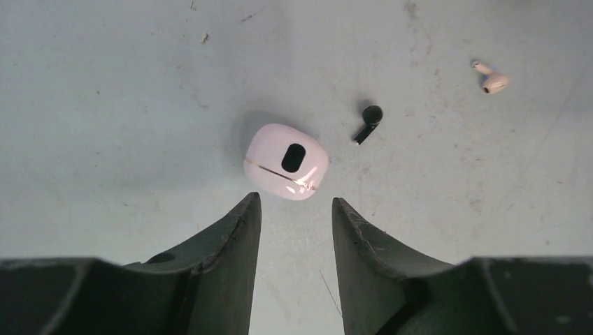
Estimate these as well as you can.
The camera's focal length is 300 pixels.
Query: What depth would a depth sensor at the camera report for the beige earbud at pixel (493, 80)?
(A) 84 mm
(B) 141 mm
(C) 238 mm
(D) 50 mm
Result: C
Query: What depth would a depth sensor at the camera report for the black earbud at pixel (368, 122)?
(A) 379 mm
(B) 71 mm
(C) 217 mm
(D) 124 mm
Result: C
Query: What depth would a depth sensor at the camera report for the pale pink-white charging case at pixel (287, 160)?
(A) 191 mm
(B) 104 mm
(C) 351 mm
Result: A
